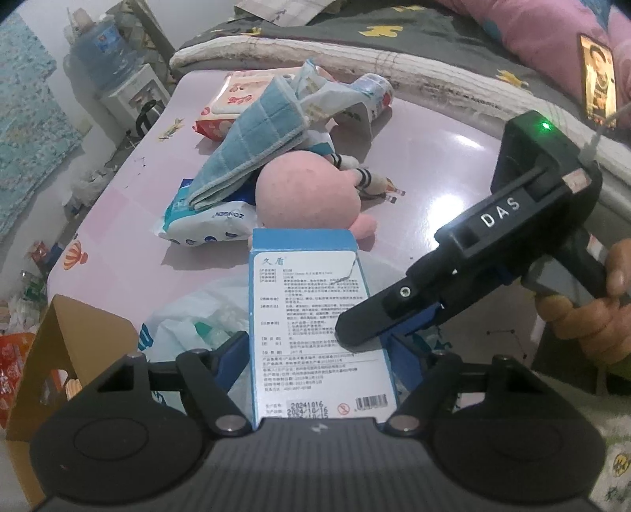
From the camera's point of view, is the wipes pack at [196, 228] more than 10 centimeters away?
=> Yes
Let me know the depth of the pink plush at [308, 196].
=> 23.9 centimeters
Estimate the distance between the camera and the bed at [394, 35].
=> 37.3 centimeters
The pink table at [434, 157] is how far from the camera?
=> 29.4 centimeters
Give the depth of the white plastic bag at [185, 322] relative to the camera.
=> 17.6 centimeters
